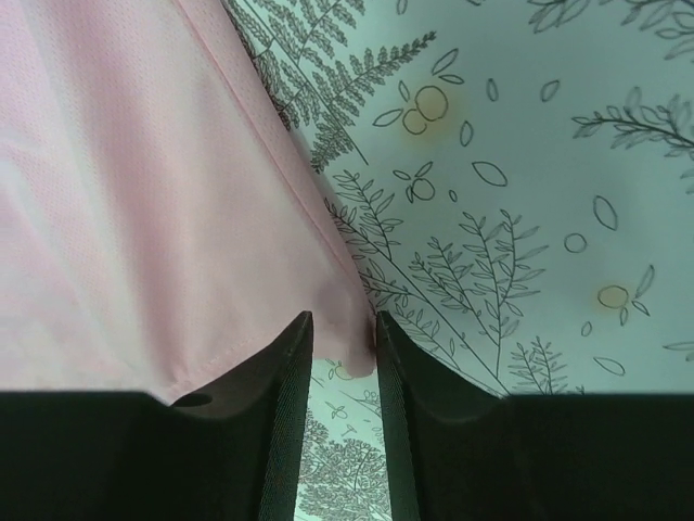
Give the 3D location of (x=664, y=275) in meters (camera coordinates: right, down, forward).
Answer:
(0.088, 0.003, 0.117)

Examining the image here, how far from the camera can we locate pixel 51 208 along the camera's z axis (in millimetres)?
152

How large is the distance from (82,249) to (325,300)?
94mm

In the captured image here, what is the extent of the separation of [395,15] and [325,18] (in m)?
0.017

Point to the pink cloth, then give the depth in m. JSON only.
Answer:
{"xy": [130, 195], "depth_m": 0.143}

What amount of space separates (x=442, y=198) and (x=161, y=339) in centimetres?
13.1

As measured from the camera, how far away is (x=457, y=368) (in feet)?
0.530

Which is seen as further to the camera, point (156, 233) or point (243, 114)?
point (156, 233)

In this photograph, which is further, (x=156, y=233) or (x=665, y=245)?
(x=156, y=233)

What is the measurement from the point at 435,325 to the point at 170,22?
0.401 ft

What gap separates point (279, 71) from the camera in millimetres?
115

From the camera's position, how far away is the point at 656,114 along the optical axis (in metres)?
0.096

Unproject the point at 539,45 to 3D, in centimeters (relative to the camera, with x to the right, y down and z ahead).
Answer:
(4.3, -5.0, 9.5)

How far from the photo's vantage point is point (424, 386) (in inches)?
3.21

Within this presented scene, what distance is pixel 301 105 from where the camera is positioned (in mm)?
119

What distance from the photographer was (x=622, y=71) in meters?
0.093

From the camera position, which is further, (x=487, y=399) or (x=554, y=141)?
(x=554, y=141)

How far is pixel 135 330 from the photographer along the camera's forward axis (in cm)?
17.8
